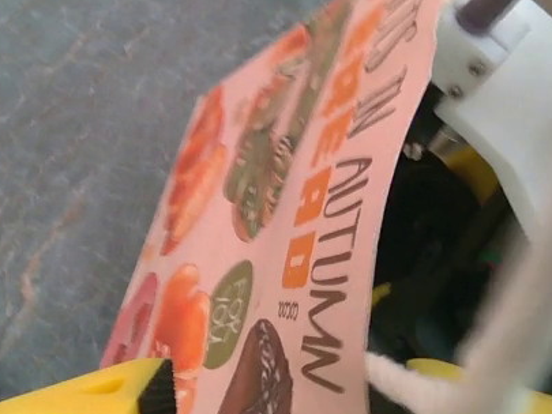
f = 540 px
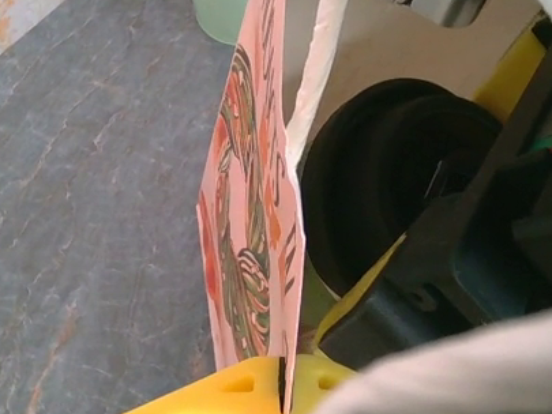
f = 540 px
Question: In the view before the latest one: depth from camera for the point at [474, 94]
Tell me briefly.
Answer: Close to 122 mm.

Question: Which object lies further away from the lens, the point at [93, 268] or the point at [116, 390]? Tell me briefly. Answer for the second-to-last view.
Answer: The point at [93, 268], by depth.

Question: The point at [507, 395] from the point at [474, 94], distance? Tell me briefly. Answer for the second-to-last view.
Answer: About 73 mm, straight-line.

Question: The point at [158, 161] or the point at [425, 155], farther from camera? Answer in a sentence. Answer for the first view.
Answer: I think the point at [158, 161].

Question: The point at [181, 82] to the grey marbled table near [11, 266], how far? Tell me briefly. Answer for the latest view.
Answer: Roughly 205 mm.

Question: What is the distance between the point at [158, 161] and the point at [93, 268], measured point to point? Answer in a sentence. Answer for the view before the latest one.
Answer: They're about 97 mm apart.

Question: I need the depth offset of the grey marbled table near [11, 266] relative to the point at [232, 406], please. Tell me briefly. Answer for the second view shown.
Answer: Roughly 334 mm farther from the camera.

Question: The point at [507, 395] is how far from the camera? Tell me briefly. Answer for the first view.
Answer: Depth: 73 mm.

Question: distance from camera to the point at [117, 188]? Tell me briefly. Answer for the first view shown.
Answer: 411 mm, roughly.

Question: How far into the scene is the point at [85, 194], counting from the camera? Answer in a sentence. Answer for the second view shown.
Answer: I'd say 431 mm.

